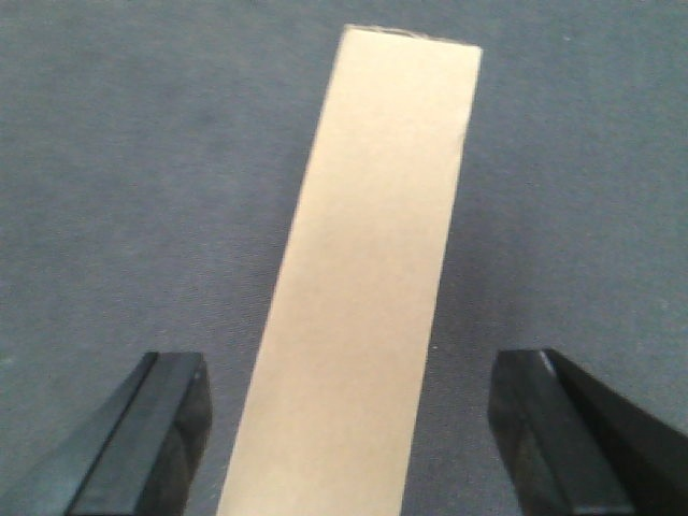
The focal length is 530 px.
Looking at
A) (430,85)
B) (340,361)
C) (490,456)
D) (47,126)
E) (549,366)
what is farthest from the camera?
(47,126)

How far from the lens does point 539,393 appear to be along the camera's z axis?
9.5 centimetres

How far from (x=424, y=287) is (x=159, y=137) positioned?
10.08 inches

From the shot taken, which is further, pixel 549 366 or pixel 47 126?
pixel 47 126

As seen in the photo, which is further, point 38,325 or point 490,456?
point 38,325

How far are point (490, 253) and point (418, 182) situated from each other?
167 mm

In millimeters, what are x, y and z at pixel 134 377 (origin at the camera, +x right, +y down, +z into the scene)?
(-39, 26, 100)

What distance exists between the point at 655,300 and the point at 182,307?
292mm

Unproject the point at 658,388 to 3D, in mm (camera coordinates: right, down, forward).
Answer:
(185, 87, 315)

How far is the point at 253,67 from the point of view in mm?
378

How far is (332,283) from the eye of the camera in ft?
0.584

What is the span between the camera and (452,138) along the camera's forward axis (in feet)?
0.636

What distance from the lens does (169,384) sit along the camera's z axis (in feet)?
0.323

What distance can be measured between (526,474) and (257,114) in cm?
31.8

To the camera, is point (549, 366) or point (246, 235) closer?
point (549, 366)

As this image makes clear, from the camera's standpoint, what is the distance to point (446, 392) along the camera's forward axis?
12.44 inches

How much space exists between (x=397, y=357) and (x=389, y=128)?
0.273ft

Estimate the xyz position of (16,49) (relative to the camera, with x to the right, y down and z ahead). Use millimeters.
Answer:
(-233, -137, 383)

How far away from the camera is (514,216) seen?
0.346m

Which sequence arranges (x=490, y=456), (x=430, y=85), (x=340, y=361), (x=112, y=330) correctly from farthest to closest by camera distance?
(x=112, y=330) → (x=490, y=456) → (x=430, y=85) → (x=340, y=361)

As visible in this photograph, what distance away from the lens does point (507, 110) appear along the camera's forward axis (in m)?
0.366

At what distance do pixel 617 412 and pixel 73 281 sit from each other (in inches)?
13.06

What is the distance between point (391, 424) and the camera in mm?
165
